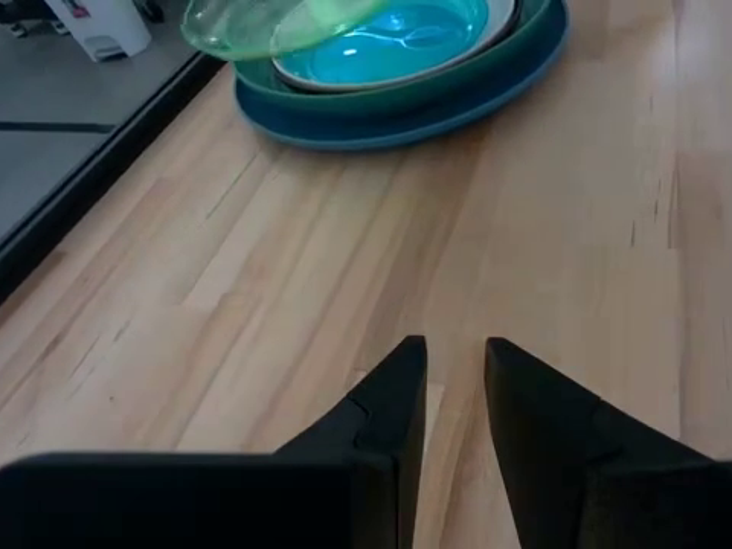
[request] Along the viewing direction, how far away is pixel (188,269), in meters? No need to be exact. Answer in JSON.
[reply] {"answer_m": 0.31}
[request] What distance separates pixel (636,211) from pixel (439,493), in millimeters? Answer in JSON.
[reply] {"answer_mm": 171}
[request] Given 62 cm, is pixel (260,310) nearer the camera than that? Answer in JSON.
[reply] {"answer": true}
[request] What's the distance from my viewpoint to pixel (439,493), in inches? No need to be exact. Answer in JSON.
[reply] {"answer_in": 7}
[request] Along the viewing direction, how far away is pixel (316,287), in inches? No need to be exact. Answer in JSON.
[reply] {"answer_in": 11}
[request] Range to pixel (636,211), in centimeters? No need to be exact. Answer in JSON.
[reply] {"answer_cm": 24}
